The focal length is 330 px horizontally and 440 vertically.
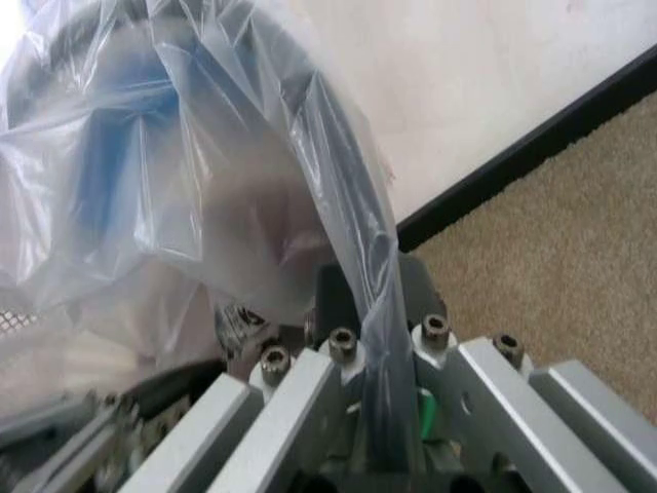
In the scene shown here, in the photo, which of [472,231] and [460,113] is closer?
[460,113]

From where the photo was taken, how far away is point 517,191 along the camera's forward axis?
0.482 metres

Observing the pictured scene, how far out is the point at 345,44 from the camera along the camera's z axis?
1.213ft

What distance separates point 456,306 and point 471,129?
181 millimetres

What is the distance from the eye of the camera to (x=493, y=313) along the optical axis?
432 mm

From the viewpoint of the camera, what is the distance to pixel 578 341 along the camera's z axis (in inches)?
14.48

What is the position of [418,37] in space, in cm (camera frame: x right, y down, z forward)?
(10.5, -17.8, 37.4)

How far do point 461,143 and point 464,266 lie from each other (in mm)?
131

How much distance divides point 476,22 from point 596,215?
23.5 centimetres

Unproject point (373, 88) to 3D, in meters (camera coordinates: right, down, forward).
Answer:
(0.058, -0.143, 0.400)

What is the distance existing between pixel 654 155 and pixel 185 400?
54.7 centimetres

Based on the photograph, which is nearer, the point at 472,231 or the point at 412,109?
the point at 412,109

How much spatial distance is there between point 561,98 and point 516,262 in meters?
0.171

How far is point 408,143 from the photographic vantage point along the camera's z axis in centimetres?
44.6

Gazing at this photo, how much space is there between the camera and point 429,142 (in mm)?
448

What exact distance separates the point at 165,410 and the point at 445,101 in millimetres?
393

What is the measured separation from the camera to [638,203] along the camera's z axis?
1.284 ft

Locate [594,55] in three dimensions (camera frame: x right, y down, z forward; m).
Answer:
(0.335, -0.179, 0.410)

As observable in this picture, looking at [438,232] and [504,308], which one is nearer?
[504,308]

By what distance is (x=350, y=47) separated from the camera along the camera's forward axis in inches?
14.65

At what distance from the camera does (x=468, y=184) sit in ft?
1.591
